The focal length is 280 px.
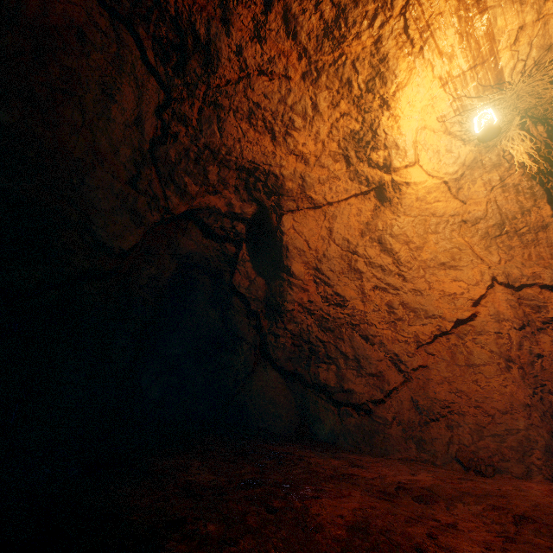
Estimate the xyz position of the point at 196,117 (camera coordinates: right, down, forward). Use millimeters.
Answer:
(-1105, -2192, 3822)

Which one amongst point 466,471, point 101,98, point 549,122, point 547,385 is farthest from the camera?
point 549,122

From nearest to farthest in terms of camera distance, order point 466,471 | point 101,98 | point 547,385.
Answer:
point 466,471 < point 101,98 < point 547,385

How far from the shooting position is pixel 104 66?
125 inches

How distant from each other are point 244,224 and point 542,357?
5.00 meters

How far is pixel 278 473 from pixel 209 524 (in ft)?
4.06

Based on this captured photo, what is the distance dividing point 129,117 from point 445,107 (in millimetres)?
4499

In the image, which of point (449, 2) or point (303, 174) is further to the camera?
point (303, 174)

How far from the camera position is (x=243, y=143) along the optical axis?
410cm

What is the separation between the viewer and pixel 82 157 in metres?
3.42

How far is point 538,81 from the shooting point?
374 centimetres

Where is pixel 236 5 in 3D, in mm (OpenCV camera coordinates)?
(-439, -2962, 3023)

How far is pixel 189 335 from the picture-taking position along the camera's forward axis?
5.51m

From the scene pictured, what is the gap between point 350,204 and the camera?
5125 mm

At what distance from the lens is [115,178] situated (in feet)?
12.1

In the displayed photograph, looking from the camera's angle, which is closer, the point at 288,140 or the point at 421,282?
the point at 288,140

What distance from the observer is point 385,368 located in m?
4.50

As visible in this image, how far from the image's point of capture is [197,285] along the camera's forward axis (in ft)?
19.0

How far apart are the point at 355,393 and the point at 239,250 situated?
3267 mm

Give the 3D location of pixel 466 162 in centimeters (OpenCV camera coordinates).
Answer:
(320, -193, 466)

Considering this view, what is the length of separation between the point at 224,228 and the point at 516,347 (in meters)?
4.93

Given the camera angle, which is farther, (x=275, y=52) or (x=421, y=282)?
(x=421, y=282)

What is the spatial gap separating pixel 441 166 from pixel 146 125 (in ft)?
15.0
